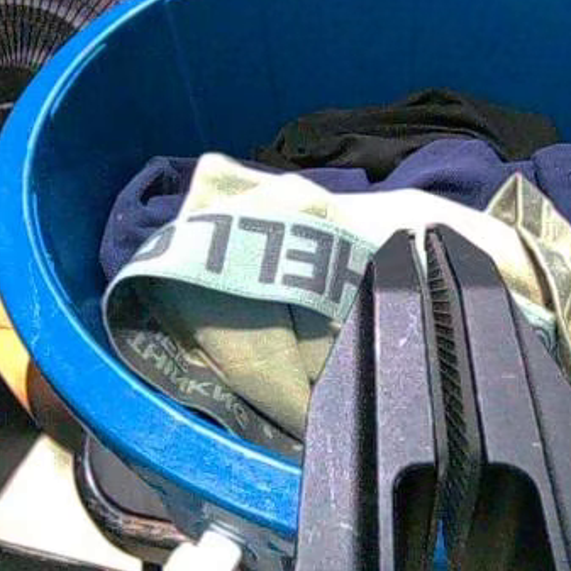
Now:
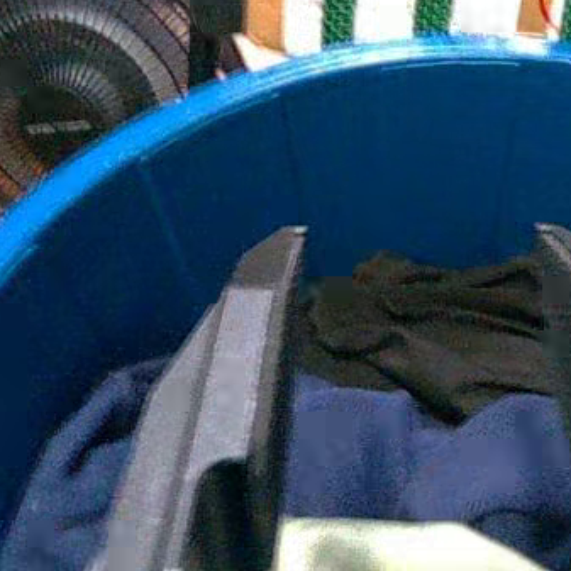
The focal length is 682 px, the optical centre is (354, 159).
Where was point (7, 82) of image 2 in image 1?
out of view
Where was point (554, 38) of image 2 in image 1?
out of view
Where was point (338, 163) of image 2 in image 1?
[297, 22]
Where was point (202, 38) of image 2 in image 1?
out of view
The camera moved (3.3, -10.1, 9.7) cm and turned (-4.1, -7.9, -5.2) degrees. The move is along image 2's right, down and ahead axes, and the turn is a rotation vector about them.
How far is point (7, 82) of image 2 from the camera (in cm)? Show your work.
In image 1: out of view, so can't triangulate
Estimated depth ≈ 60.6 cm
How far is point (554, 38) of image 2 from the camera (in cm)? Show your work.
In image 1: out of view, so can't triangulate
Estimated depth ≈ 27.1 cm
